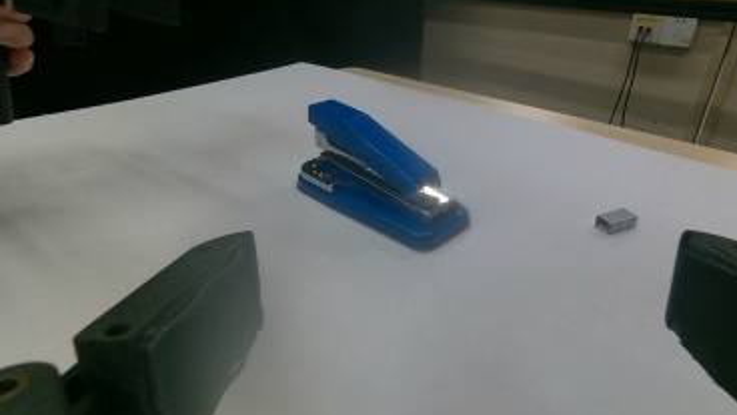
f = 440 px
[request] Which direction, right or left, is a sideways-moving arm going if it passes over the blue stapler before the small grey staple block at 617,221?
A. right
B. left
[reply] A
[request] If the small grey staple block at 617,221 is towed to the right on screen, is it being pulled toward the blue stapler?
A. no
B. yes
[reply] A
